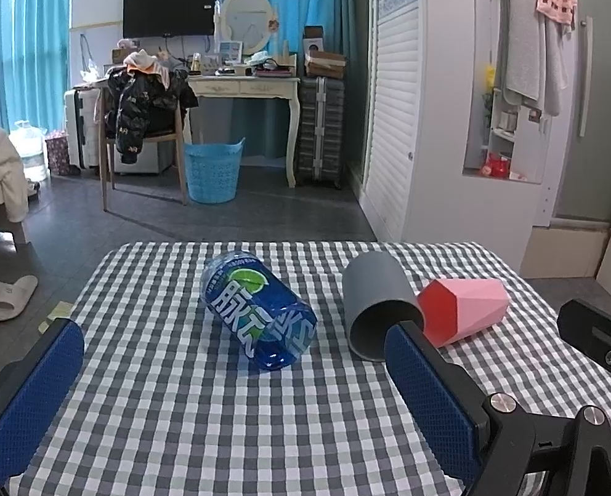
> How far back from the lens is pixel (x=371, y=259)? Use m.
0.38 metres
> Between pixel (x=4, y=382) and pixel (x=371, y=259), what's the distance? Use m.
0.35 metres
> What distance is pixel (x=4, y=382) from the camera at? Use m.
0.06 metres
> What is the distance between the camera and pixel (x=525, y=276)? Use m.
1.54 metres
> From this vantage point, how far off is pixel (x=224, y=215)? Use m.
1.96 metres
